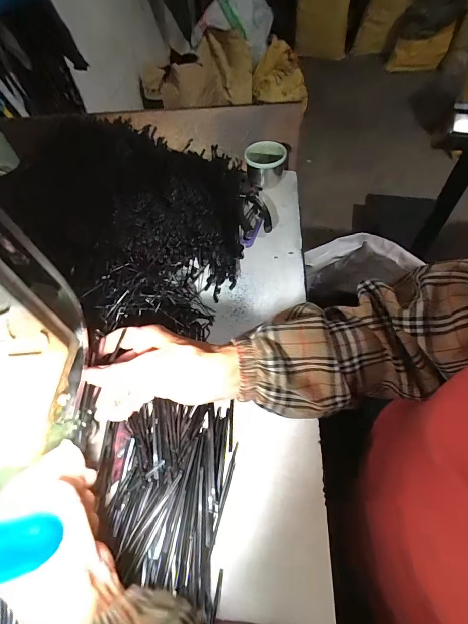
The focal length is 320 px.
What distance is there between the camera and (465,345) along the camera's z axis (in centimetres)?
25.3

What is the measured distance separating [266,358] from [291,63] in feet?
8.22

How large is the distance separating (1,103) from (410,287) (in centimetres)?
79.0

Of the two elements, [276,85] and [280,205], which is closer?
[280,205]

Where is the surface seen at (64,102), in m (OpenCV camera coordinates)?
(-0.407, -0.502, 0.768)

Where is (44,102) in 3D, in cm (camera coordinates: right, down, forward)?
(-42.9, -47.2, 72.4)

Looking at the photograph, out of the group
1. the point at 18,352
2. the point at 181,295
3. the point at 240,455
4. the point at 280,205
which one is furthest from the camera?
the point at 280,205

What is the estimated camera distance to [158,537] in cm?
28.5

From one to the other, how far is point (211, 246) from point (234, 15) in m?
2.13

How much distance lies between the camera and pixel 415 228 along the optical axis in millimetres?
1747

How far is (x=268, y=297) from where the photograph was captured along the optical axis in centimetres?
43.8

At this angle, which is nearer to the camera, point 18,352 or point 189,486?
point 18,352

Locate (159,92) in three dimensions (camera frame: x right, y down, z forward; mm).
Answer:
(-342, -1003, 1467)

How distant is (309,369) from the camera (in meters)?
0.30

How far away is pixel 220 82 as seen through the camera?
1.77m

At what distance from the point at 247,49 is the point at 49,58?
172.2 centimetres

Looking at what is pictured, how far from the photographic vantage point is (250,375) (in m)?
0.29

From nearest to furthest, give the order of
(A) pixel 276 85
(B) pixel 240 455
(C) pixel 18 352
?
(C) pixel 18 352 < (B) pixel 240 455 < (A) pixel 276 85

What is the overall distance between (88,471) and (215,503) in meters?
0.12

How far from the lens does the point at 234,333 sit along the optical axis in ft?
1.35

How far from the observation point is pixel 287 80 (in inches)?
86.69

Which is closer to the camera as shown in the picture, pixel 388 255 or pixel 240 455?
pixel 240 455
